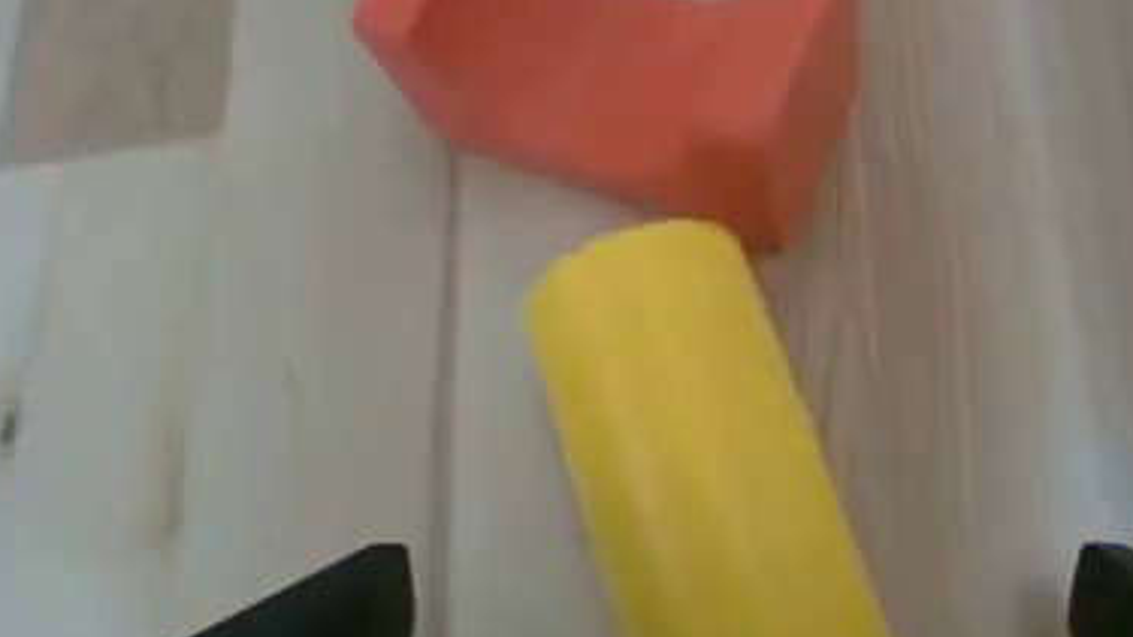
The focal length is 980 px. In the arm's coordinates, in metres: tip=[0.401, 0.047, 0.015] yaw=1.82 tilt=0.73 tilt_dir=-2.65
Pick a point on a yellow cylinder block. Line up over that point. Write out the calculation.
Yellow cylinder block: at (714, 490)
Spot straight below the gripper: (748, 592)
Error right in the image ≈ -0.002 m
Error up in the image ≈ 0.009 m
Image right, in the arm's axes = (cos(yaw), sin(yaw)) = (cos(1.82), sin(1.82)) = (-0.247, 0.969)
Image up, in the arm's axes = (-sin(yaw), cos(yaw)) = (-0.969, -0.247)
Move = error right · image right + error up · image up = -0.002 · (-0.247, 0.969) + 0.009 · (-0.969, -0.247) = (-0.008, -0.004) m
Goal = tip + move = (0.401, 0.047) + (-0.008, -0.004) = (0.393, 0.043) m
Length of the move = √((-0.008)² + (-0.004)²) = 0.009 m
Already lined up (within 0.02 m)? 0.009 < 0.02, so yes
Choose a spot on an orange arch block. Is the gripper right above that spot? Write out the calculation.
Orange arch block: at (596, 58)
Spot straight below the gripper: (748, 592)
Error right in the image ≈ -0.018 m
Error up in the image ≈ 0.072 m
Image right, in the arm's axes = (cos(yaw), sin(yaw)) = (cos(1.82), sin(1.82)) = (-0.247, 0.969)
Image up, in the arm's axes = (-sin(yaw), cos(yaw)) = (-0.969, -0.247)
Move = error right · image right + error up · image up = -0.018 · (-0.247, 0.969) + 0.072 · (-0.969, -0.247) = (-0.065, -0.035) m
Goal = tip + move = (0.401, 0.047) + (-0.065, -0.035) = (0.336, 0.012) m
Length of the move = √((-0.065)² + (-0.035)²) = 0.074 m
Lined up (within 0.02 m)? 0.074 ≥ 0.02, so no
